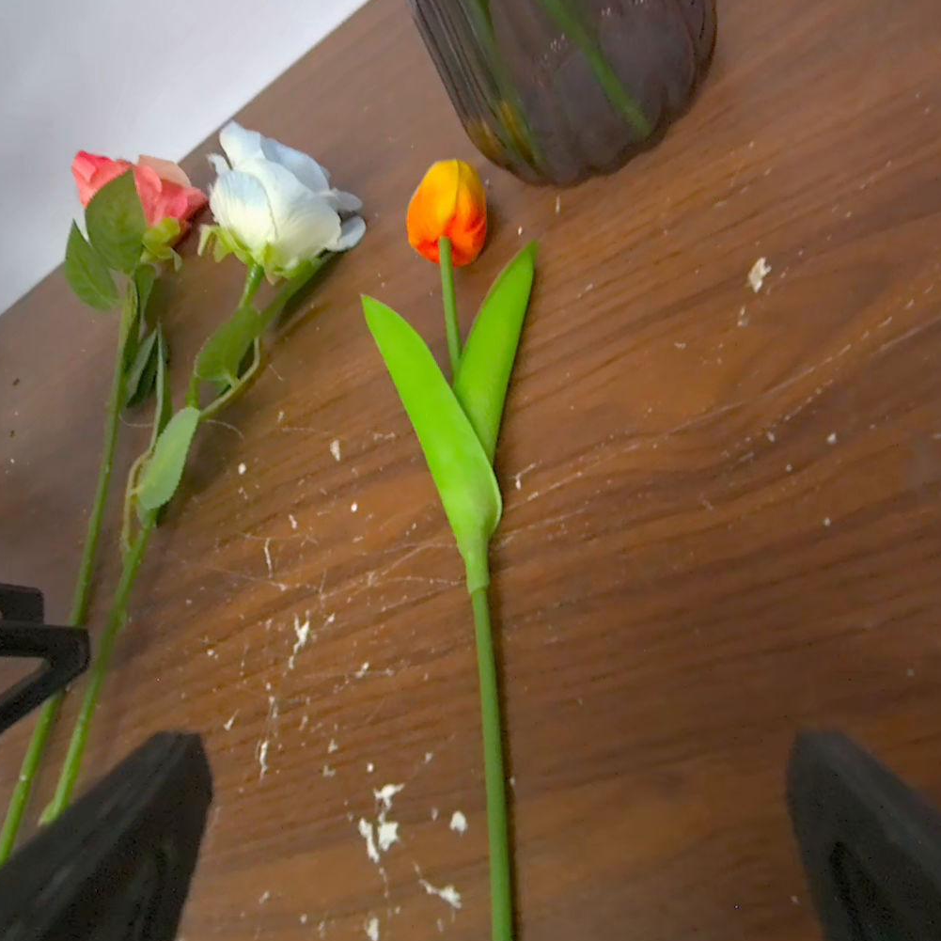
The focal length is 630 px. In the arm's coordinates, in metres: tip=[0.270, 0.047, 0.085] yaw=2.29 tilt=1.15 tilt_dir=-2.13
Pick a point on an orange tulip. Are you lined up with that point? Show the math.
Orange tulip: pixel (450, 196)
Where the gripper would land, going straight down: (669, 813)
Error right in the picture ≈ -0.045 m
Error up in the picture ≈ 0.201 m
Picture right, in the arm's axes = (cos(yaw), sin(yaw)) = (cos(2.29), sin(2.29)) = (-0.659, 0.752)
Picture up, in the arm's axes = (-sin(yaw), cos(yaw)) = (-0.752, -0.659)
Move = error right × picture right + error up × picture up = -0.045 × (-0.659, 0.752) + 0.201 × (-0.752, -0.659) = (-0.121, -0.166) m
Goal = tip + move = (0.270, 0.047) + (-0.121, -0.166) = (0.149, -0.119) m
Distance to move = √((-0.121)² + (-0.166)²) = 0.205 m
Lined up (within 0.02 m)? 0.205 ≥ 0.02, so no
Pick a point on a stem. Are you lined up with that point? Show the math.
Stem: pixel (444, 255)
Where the gripper would land, going straight down: (669, 813)
Error right in the picture ≈ -0.054 m
Error up in the picture ≈ 0.183 m
Picture right, in the arm's axes = (cos(yaw), sin(yaw)) = (cos(2.29), sin(2.29)) = (-0.659, 0.752)
Picture up, in the arm's axes = (-sin(yaw), cos(yaw)) = (-0.752, -0.659)
Move = error right × picture right + error up × picture up = -0.054 × (-0.659, 0.752) + 0.183 × (-0.752, -0.659) = (-0.102, -0.161) m
Goal = tip + move = (0.270, 0.047) + (-0.102, -0.161) = (0.168, -0.114) m
Distance to move = √((-0.102)² + (-0.161)²) = 0.191 m
Lined up (within 0.02 m)? 0.191 ≥ 0.02, so no
